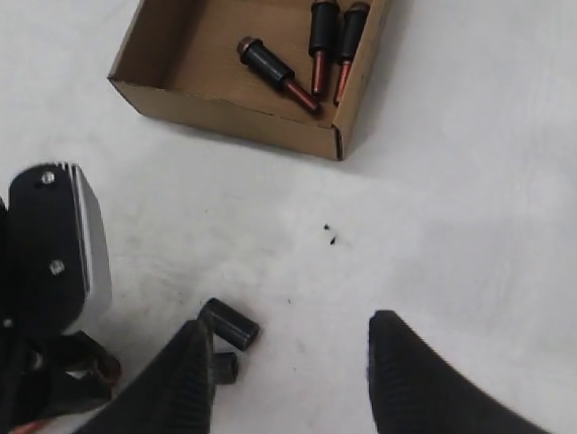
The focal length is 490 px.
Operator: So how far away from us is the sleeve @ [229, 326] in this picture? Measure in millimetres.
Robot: 286 millimetres
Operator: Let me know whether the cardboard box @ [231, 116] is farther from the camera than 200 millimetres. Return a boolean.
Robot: True
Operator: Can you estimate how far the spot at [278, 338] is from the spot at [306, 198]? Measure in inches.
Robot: 3.4 inches
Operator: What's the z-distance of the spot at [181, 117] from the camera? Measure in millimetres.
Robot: 327 millimetres
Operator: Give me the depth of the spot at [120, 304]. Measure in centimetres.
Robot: 31.0 centimetres
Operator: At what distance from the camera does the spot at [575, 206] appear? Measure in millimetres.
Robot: 297 millimetres
